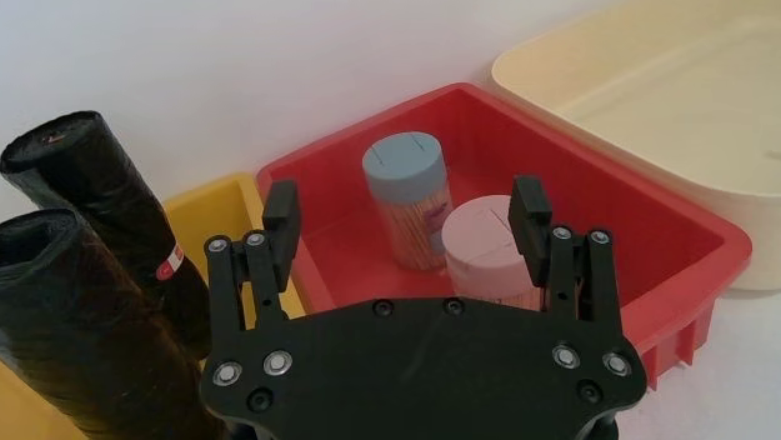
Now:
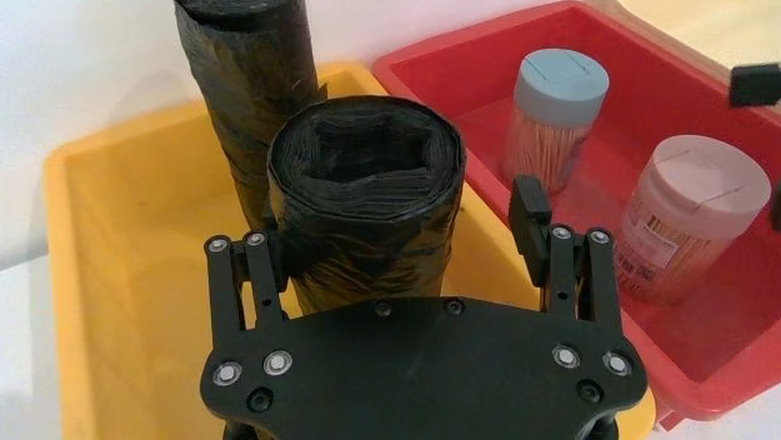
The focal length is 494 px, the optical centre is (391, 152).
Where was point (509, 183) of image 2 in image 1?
[399, 263]
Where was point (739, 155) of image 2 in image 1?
hidden
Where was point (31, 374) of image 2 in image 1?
out of view
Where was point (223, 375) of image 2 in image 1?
on the gripper
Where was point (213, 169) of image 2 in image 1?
hidden
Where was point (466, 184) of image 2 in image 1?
hidden
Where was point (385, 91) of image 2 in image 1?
[262, 195]
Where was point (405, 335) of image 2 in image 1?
on the gripper
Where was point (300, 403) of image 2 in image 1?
on the gripper
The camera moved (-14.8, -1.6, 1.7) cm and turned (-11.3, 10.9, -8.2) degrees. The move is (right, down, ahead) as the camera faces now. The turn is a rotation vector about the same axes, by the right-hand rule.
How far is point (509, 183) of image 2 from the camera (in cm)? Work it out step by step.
Match in image 1: (399, 263)
Lens distortion: small
With the camera's turn undone = (399, 263) rotated by (11.3, -10.9, 8.2) degrees = (296, 158)
Shift in x = 296 - 509 = -213 px
Pixels from centre = 296 - 391 = -95 px
Depth = (focal length * move right - pixels from centre * move ahead) / shift = (494 * (-14.8) - (-95) * 1.7) / (-213) = (-7311.2 - (-161.5)) / (-213) = -7149.7 / (-213) = 33.6 cm
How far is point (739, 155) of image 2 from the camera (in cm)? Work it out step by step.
Match in image 1: hidden, so can't triangulate
Estimated depth: about 23.3 cm
